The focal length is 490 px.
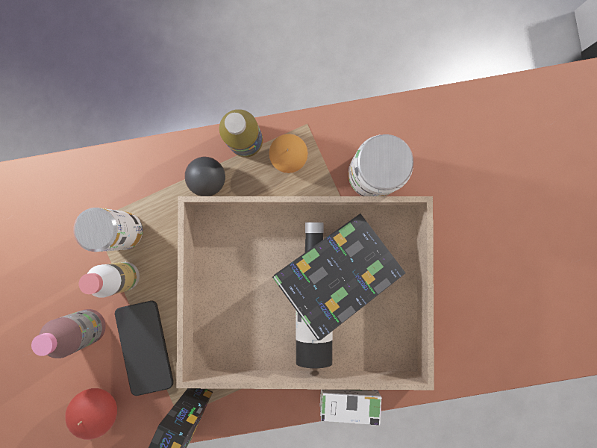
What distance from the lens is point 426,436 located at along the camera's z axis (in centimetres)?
167.1

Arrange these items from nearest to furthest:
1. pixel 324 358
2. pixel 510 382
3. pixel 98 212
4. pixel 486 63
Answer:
pixel 98 212 < pixel 324 358 < pixel 510 382 < pixel 486 63

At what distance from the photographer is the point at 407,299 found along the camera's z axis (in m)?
0.83

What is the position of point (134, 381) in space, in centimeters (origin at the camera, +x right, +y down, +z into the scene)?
(-27.8, 26.8, 83.0)

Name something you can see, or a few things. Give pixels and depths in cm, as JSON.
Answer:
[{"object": "ball", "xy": [204, 176], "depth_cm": 78.0}, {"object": "book", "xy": [338, 276], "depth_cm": 76.2}, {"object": "bottle", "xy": [241, 133], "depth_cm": 73.5}]

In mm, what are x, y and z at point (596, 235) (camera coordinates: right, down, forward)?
(509, 20, 834)

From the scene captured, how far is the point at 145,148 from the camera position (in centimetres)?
85.1

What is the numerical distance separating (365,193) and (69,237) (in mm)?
515

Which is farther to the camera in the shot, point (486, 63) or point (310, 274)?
point (486, 63)

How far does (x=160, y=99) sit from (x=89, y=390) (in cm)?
116.9

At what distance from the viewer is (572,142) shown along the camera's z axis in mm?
839

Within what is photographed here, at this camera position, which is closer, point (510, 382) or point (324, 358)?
point (324, 358)

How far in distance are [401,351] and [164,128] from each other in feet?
4.02

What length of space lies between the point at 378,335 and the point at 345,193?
0.25m

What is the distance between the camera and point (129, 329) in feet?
2.73

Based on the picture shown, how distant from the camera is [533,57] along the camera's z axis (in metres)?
1.70

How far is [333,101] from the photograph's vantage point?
5.605 ft

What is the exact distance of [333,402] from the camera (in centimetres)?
76.0
